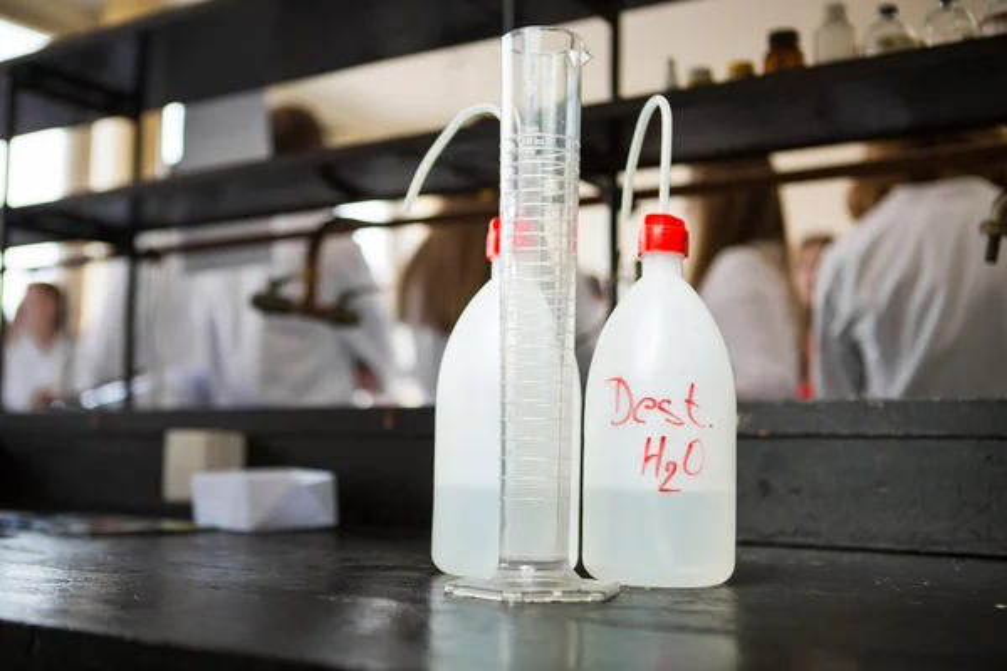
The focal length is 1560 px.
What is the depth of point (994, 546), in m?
1.12
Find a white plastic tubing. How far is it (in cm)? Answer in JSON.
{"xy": [638, 148], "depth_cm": 92.5}
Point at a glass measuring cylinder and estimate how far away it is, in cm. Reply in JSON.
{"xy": [537, 319], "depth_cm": 86.0}
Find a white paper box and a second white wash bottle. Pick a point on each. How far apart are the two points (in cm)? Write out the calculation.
White paper box: pixel (266, 500), depth ≈ 130.0 cm
Second white wash bottle: pixel (660, 425), depth ≈ 89.7 cm
Difference in the image plane ≈ 30.0 cm
Depth difference = 130.0 − 89.7 = 40.3 cm
Straight-line distance = √(difference in the image plane² + depth difference²) = √(30.0² + 40.3²) = 50.2 cm
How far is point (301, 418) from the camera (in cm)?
146.1
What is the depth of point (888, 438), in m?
1.16
